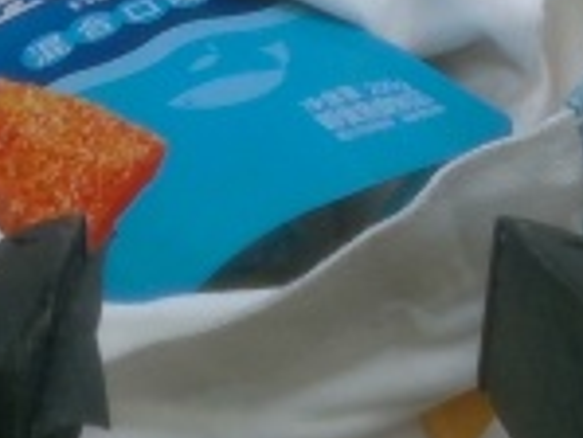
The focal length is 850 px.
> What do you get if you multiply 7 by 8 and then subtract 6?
50
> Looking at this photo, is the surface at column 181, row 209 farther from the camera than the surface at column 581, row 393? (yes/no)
Yes
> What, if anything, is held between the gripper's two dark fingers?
Nothing is held between the gripper's fingers.
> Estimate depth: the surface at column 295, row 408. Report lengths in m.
Somewhere near 0.165 m.
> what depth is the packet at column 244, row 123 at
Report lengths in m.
Roughly 0.205 m from the viewpoint.
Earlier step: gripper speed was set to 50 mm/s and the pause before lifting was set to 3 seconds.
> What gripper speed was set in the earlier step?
50 mm/s
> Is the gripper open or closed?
It is open.
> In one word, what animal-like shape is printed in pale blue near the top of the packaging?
Whale
